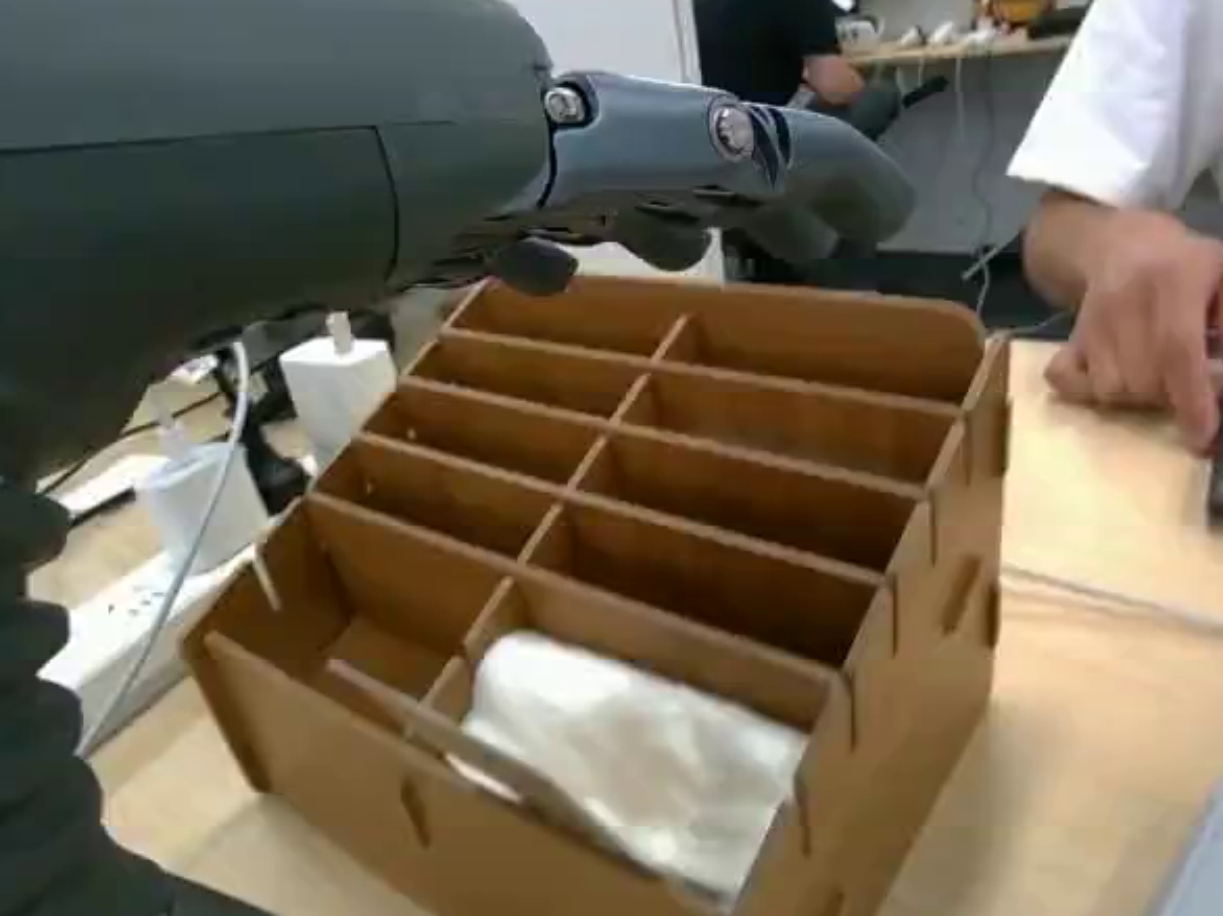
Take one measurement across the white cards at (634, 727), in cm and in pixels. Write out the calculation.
Actual size ≈ 3.5 cm
Endpoints: (588, 815), (661, 679)
Apparent size = sqrt((661 - 588)^2 + (815 - 679)^2) = 154 px
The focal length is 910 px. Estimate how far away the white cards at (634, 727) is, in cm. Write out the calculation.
Depth = focal length * actual size / apparent size = 910 * 3.5 / 154 = 20.7 cm
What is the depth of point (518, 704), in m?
0.227
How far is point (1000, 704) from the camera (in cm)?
31.0
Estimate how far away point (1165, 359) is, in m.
0.442
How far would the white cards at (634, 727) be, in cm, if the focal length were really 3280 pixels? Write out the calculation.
Depth = focal length * actual size / apparent size = 3280 * 3.5 / 154 = 74.5 cm
